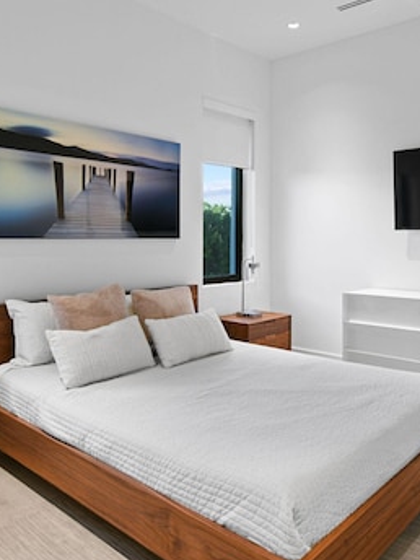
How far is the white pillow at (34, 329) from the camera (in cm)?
307.8
